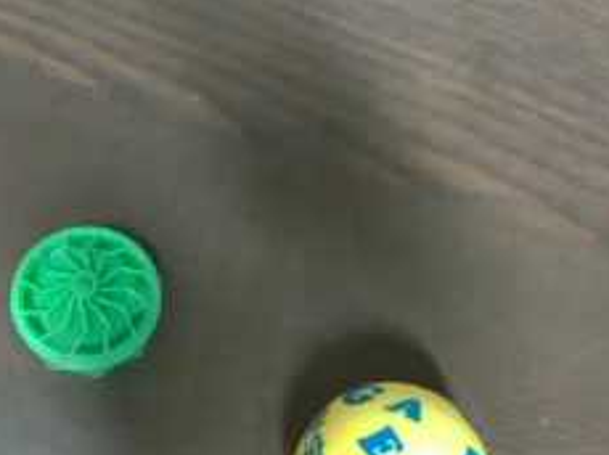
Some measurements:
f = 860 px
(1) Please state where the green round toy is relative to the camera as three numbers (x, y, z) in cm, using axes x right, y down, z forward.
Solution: (-7.2, 0.7, 30.3)
